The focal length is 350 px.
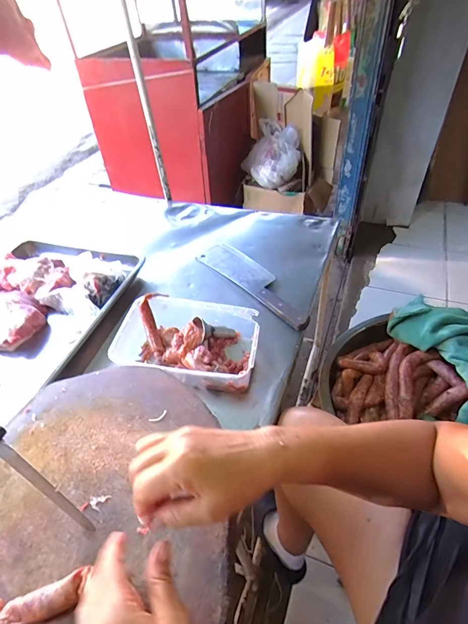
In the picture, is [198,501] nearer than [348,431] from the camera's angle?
Yes

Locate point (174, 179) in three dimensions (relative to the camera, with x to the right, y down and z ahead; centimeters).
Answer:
(-29.7, -66.1, 174.5)

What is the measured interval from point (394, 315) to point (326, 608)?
2.494ft

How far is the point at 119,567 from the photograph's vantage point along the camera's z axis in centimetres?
27.3

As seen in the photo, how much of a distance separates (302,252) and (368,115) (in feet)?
2.648

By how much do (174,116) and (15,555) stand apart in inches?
59.44

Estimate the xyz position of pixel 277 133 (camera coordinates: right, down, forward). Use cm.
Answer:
(21.1, -86.1, 169.5)

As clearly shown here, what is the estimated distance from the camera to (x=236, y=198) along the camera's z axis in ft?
6.382

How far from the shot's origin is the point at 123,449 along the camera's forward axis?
46.4 cm

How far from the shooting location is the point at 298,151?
167.6 cm

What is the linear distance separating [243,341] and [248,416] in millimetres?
157

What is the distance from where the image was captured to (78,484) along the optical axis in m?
0.440

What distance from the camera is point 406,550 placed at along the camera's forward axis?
1.448 feet

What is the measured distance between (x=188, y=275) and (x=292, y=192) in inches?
43.73

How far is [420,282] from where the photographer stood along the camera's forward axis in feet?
5.538

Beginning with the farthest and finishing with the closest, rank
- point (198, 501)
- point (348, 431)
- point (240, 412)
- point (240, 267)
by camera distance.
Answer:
point (240, 267)
point (240, 412)
point (348, 431)
point (198, 501)

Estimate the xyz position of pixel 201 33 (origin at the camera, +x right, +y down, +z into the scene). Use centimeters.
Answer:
(-15.9, -138.0, 173.8)

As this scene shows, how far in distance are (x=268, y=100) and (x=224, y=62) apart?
325mm

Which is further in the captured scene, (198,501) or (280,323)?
(280,323)

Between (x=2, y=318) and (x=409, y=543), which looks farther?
(x=2, y=318)

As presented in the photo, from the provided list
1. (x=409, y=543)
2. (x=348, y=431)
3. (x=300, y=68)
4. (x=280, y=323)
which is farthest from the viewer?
(x=300, y=68)

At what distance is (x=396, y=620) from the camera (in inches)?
16.41

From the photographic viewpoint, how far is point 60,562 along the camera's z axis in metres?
0.382
